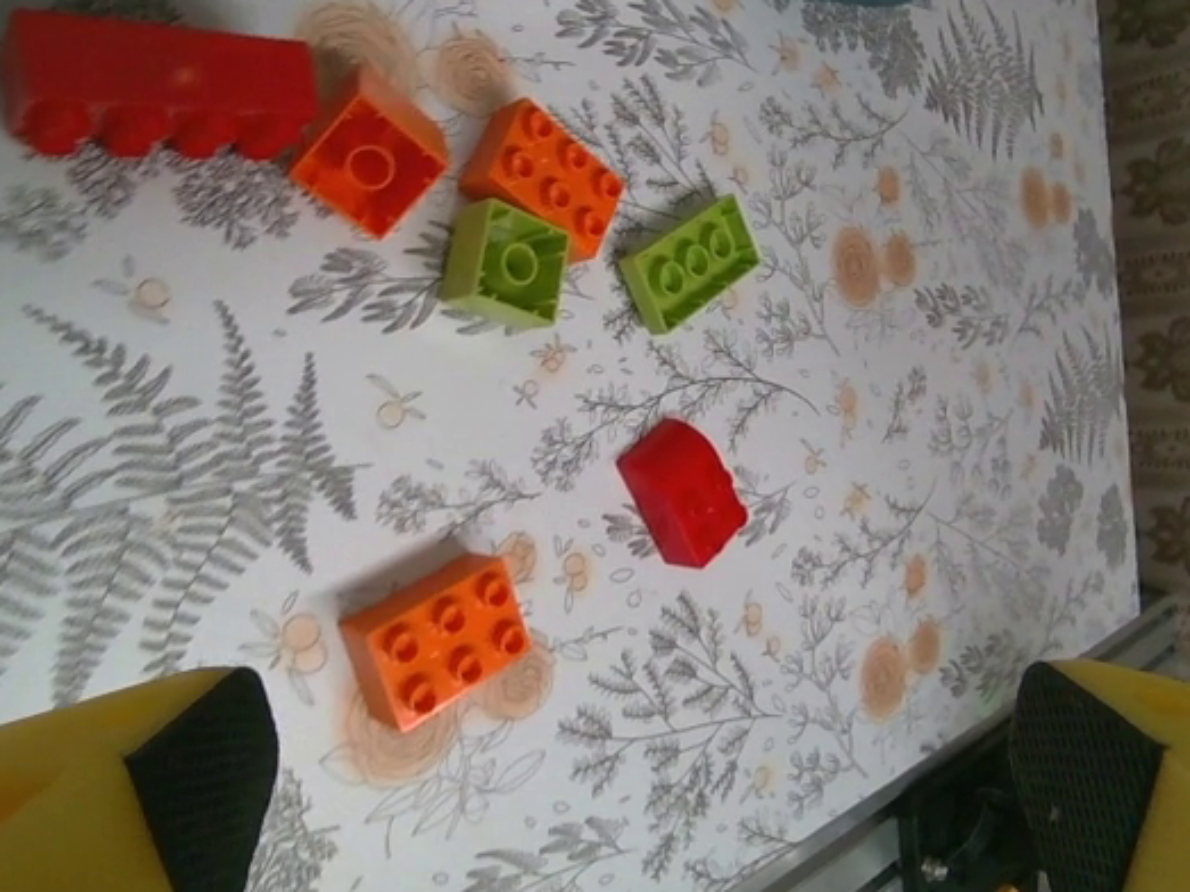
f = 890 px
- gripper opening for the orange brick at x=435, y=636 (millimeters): 36
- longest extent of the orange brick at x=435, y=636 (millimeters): 50
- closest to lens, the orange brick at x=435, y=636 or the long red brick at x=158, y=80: long red brick
